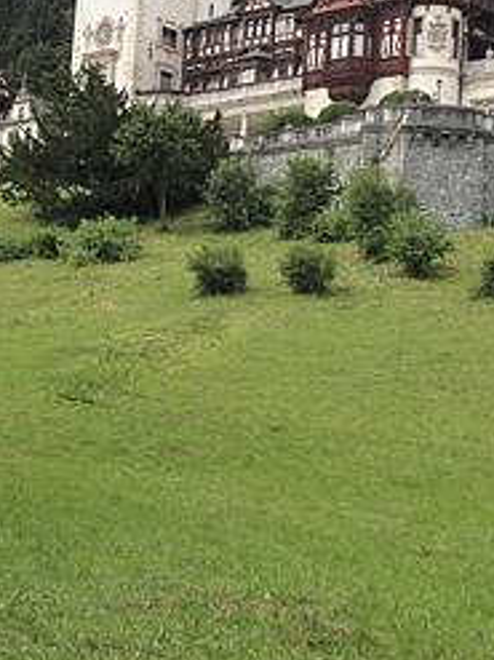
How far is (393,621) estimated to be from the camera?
1609 centimetres

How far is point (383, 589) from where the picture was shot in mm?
17619

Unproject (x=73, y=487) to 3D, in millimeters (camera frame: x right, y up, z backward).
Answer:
(-2904, -2639, -23311)

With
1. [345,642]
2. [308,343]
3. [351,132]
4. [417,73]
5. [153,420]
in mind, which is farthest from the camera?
[417,73]

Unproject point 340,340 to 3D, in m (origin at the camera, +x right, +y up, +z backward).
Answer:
(2.68, -0.30, -38.98)

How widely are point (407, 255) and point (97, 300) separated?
10.8 metres

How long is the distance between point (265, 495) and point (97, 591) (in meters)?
8.22

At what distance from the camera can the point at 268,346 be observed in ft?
128

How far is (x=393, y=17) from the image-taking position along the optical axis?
73389 mm

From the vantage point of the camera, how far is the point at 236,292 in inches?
1824

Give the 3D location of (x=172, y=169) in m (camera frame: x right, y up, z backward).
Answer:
(-3.32, 7.16, -60.91)

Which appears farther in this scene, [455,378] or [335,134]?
[335,134]

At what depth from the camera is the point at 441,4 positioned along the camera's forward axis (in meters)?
71.7

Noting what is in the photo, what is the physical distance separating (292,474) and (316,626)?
10768 millimetres

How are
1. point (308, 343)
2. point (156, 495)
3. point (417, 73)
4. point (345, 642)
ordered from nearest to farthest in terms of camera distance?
point (345, 642), point (156, 495), point (308, 343), point (417, 73)

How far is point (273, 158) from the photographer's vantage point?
2499 inches

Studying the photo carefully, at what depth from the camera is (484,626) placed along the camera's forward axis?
52.6 ft

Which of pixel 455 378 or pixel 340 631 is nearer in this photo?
pixel 340 631

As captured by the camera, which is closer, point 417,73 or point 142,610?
point 142,610

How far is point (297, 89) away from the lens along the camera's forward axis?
3046 inches

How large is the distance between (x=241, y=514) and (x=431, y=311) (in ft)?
70.0

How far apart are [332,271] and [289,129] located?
19313 millimetres

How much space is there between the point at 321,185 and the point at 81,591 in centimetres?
4206
